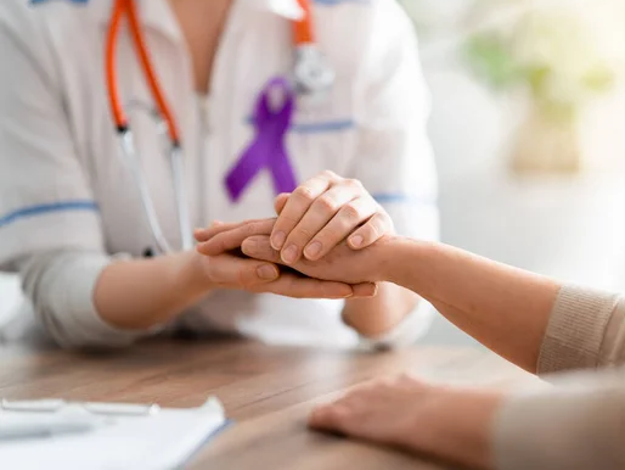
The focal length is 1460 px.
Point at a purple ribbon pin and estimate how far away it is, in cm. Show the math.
Pixel: (266, 144)
Edges: (237, 200), (285, 79)
Size in pixels = √((285 - 237)² + (200 - 79)²) = 130 px
Actual size ≈ 12.0 cm
Depth = focal length · actual size / size in pixels = 1460 · 12.0 / 130 = 134.8 cm
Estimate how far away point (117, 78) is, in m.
1.35
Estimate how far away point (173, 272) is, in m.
1.22
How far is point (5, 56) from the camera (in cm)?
134.9
